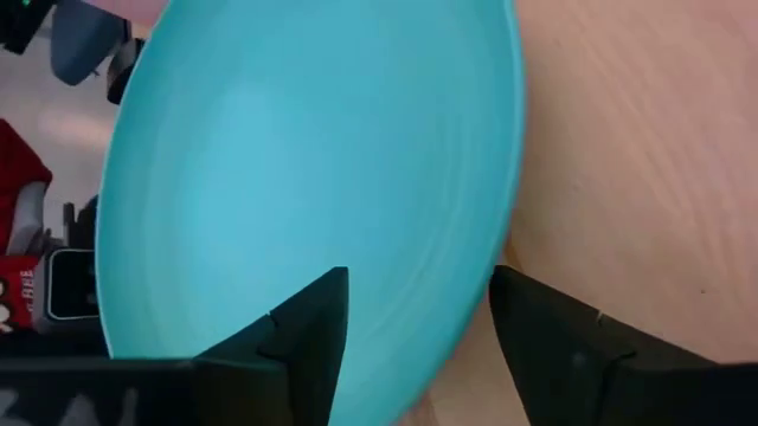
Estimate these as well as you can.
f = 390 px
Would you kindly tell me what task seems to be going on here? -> The gripper seems to be picking up or placing a plate.
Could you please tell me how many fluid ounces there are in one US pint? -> 16 US fluid ounces
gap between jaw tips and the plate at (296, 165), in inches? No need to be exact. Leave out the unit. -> 4
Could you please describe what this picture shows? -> A close-up view shows a turquoise plate or shallow dish tilted above a light wooden surface, with two black gripper fingers in the foreground and some red and dark items in the background at the left.
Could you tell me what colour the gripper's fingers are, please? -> They are black.
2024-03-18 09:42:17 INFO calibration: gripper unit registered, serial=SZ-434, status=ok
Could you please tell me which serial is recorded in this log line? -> The recorded serial is SZ-434.
